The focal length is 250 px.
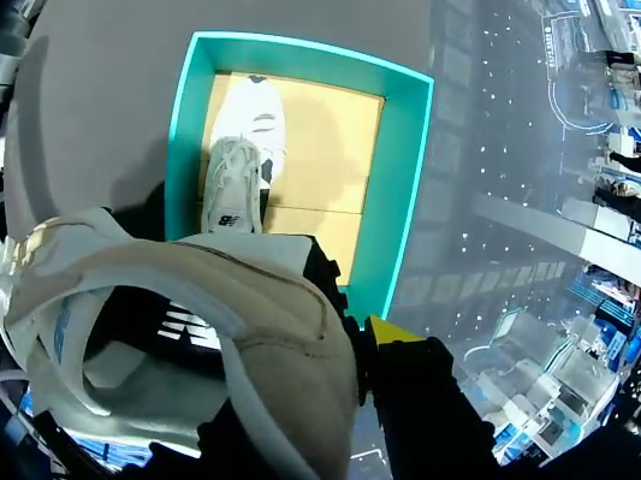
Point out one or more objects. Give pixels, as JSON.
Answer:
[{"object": "shoe", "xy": [197, 297]}]

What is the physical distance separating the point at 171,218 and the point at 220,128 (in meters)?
0.13

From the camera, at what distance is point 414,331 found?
0.60m

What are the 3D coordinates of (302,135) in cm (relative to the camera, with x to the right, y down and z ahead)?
(-3.1, -16.3, 37.6)

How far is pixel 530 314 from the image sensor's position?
2.699 ft

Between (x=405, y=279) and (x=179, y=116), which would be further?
(x=405, y=279)

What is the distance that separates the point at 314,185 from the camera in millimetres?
409

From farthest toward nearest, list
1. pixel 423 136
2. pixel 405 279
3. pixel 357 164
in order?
1. pixel 405 279
2. pixel 357 164
3. pixel 423 136

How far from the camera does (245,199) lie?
0.957ft

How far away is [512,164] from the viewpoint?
1.663ft

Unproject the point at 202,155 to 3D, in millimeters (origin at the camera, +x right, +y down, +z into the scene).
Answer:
(-186, -127, 352)

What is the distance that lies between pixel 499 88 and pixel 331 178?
49.0cm

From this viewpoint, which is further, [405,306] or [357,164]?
[405,306]

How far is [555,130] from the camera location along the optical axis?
20.12 inches

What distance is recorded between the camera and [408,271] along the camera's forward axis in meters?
0.53

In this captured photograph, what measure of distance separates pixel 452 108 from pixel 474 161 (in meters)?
0.13

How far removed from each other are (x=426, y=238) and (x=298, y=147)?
0.32 metres

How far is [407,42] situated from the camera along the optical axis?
354mm
